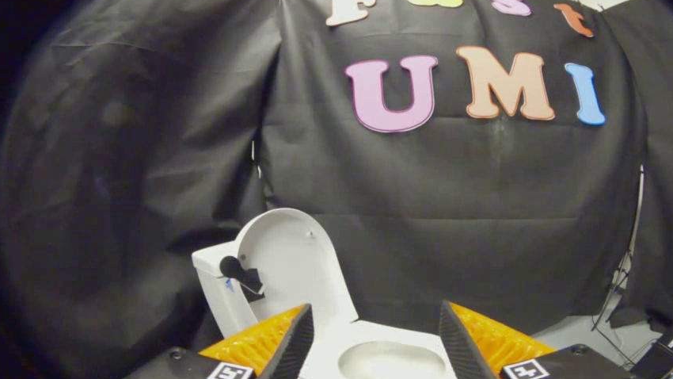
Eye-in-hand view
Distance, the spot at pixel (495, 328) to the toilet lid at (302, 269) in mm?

about 570 mm

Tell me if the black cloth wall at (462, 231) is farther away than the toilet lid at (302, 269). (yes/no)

yes

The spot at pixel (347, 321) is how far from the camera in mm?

about 652 mm

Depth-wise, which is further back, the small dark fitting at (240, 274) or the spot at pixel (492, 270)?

the spot at pixel (492, 270)

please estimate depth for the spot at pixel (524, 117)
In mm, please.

about 643 mm

